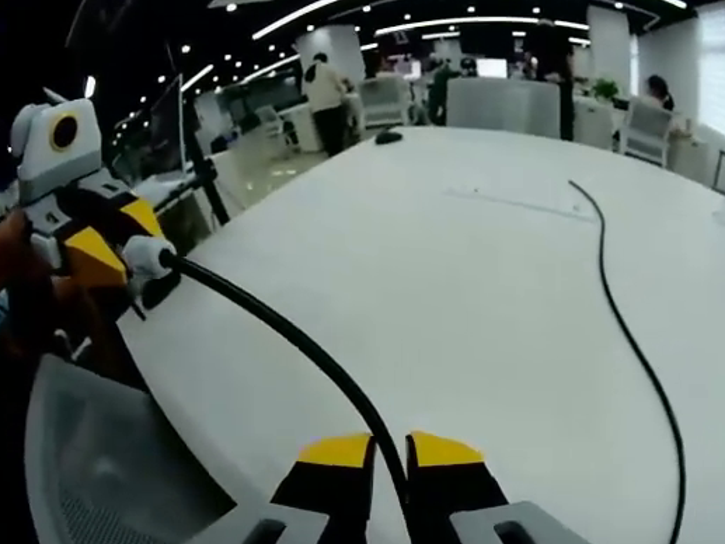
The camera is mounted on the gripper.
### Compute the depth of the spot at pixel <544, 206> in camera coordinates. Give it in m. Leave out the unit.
0.459

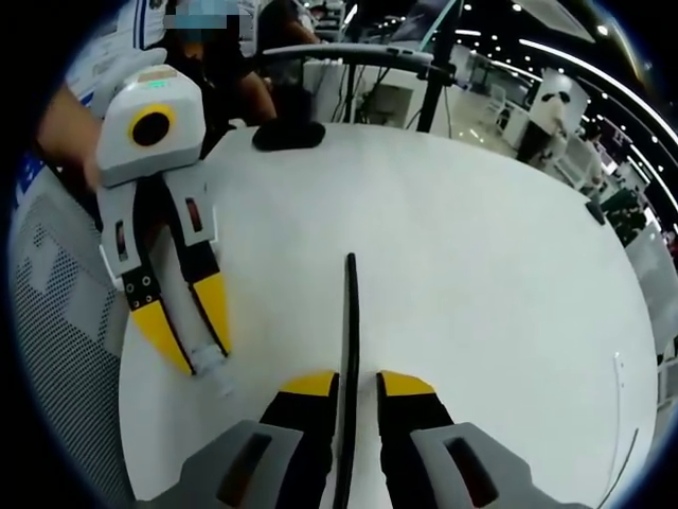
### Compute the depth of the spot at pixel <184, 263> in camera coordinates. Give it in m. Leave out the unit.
0.109

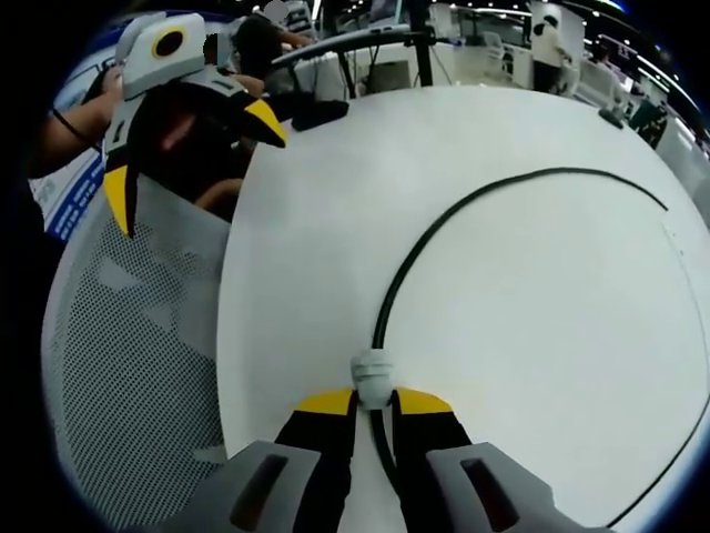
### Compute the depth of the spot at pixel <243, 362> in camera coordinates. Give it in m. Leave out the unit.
0.151

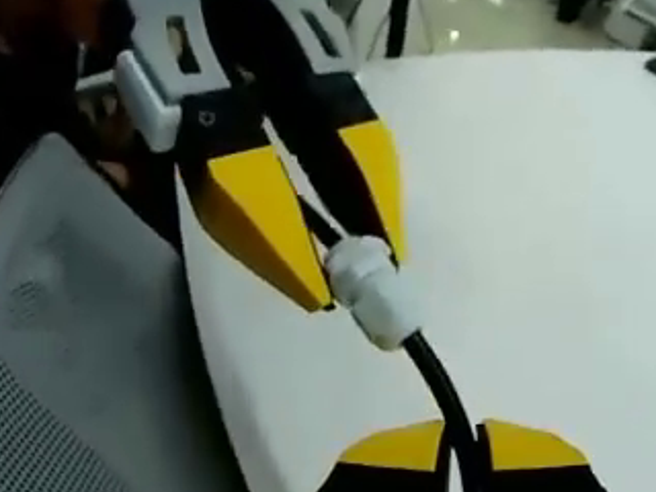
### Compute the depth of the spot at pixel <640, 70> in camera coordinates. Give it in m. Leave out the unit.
0.688

